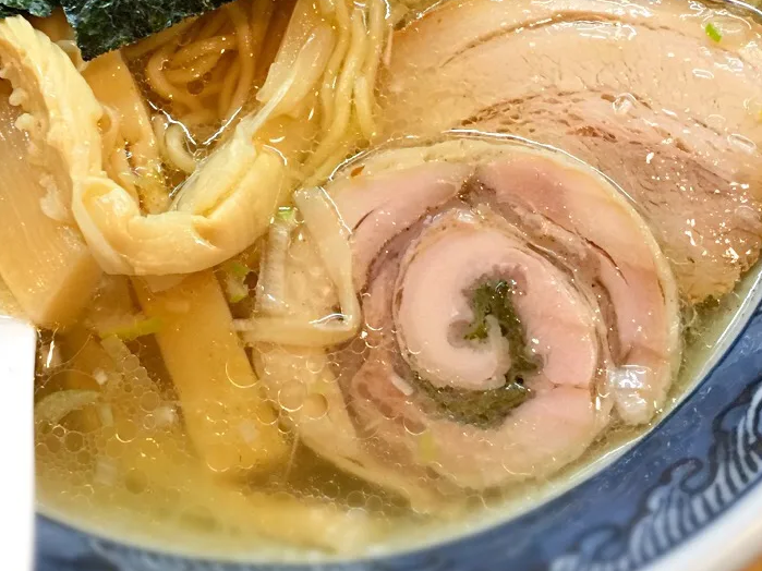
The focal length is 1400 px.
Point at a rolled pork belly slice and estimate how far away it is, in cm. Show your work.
Position in the image: (468, 317)
Edges: (255, 347), (674, 288)
Apparent span = √((674 − 255)² + (347 − 288)²) = 423 px
Physical span ≈ 6.9 cm
Depth = focal length × physical span ÷ apparent span = 1400 × 6.9 ÷ 423 = 22.8 cm
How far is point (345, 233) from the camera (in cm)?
23.5
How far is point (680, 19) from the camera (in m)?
0.25
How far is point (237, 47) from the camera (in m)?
0.26
